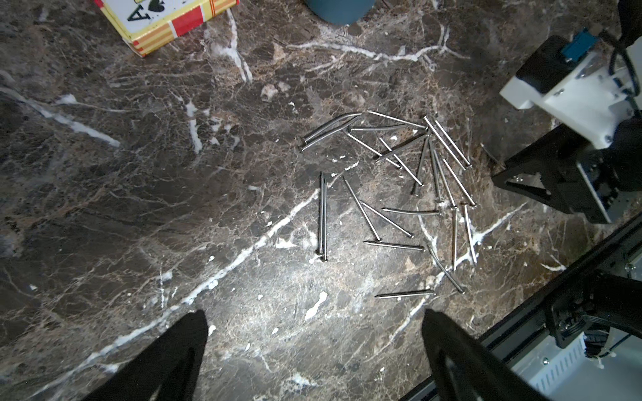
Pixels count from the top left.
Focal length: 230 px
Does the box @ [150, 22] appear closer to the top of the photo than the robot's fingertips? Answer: Yes
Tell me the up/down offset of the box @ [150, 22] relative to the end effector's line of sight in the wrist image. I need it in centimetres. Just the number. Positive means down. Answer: -11.8
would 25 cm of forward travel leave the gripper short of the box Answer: No
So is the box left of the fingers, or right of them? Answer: left
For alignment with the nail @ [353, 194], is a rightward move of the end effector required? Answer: Yes
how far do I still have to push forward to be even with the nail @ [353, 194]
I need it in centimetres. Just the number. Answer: 14.2
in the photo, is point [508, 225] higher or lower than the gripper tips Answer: Higher
